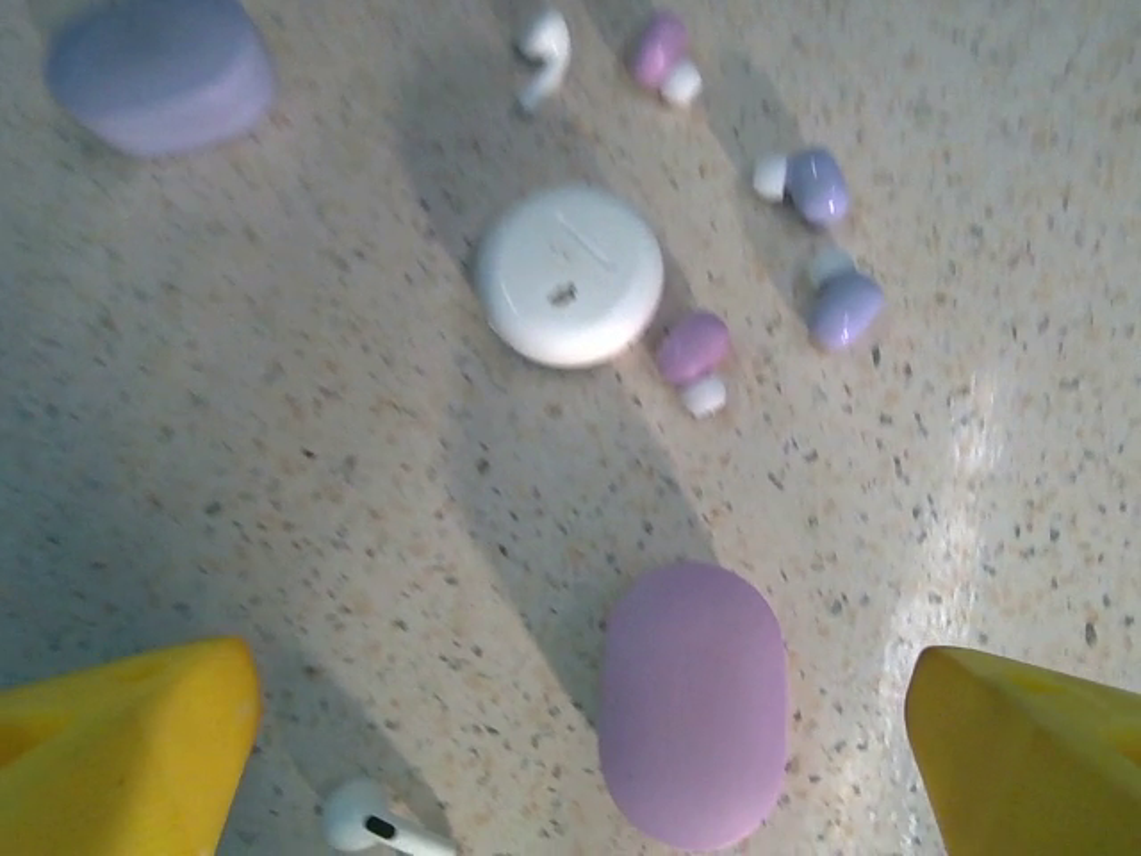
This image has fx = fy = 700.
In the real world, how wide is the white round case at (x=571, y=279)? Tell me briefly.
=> Looks like 48 mm.
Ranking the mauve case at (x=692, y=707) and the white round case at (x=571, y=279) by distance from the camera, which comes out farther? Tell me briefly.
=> The white round case is the farther one.
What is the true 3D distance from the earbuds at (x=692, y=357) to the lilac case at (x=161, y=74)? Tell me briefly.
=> I'd say 165 mm.
